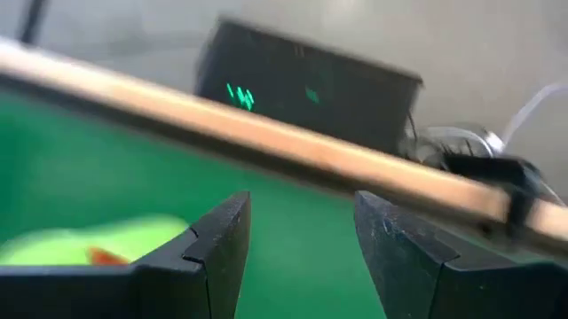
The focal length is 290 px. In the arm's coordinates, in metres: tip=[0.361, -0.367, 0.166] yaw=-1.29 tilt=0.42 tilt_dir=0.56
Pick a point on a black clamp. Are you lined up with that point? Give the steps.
Black clamp: pixel (509, 173)
Going straight down, the gripper lands at: (313, 186)
Gap right in the image ≈ 0.166 m
Gap up in the image ≈ 0.012 m
Image right, in the arm's axes = (cos(yaw), sin(yaw)) = (cos(-1.29), sin(-1.29)) = (0.277, -0.961)
Image up, in the arm's axes = (-sin(yaw), cos(yaw)) = (0.961, 0.277)
Move = gap right × image right + gap up × image up = 0.166 × (0.277, -0.961) + 0.012 × (0.961, 0.277) = (0.058, -0.156) m
Target = tip + move = (0.361, -0.367) + (0.058, -0.156) = (0.419, -0.523) m
Length of the move = √(0.058² + (-0.156)²) = 0.166 m
Lined up (within 0.02 m)? 0.166 ≥ 0.02, so no
